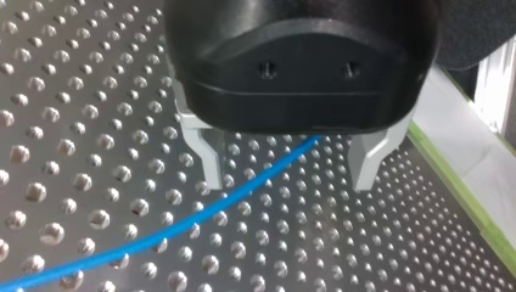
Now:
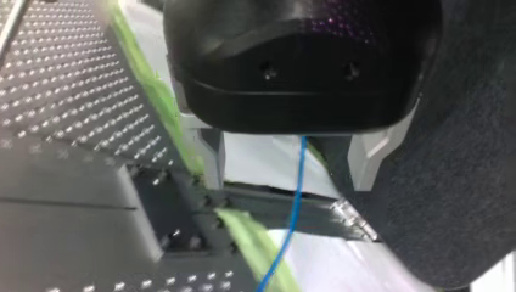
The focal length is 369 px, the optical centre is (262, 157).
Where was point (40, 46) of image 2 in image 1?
out of view
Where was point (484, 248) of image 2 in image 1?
[493, 35]
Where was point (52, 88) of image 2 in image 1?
out of view
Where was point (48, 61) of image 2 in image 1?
out of view
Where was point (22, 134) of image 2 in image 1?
out of view
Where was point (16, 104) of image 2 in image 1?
out of view
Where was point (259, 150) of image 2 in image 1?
out of view
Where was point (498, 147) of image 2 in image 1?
out of view
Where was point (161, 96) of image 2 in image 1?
out of view
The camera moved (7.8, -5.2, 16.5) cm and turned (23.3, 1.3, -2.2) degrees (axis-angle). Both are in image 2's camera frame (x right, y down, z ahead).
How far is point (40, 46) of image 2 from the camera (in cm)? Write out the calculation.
Match in image 1: out of view, so can't triangulate
Depth by eye ≈ 40.4 cm
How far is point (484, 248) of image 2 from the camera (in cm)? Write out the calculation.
Match in image 1: (493, 35)
Lens distortion: small
Without the rotation = (493, 35) rotated by (-23.3, -1.3, 2.2) degrees = (474, 198)
Disparity in y = 198 - 248 = -50 px
Pixels from centre = 198 - 157 = 41 px
Depth = (focal length · move down - pixels from centre · move ahead) / disparity = (369 · (-5.2) - 41 · 16.5) / (-50) = (-1918.8 - 676.5) / (-50) = -2595.3 / (-50) = 51.9 cm
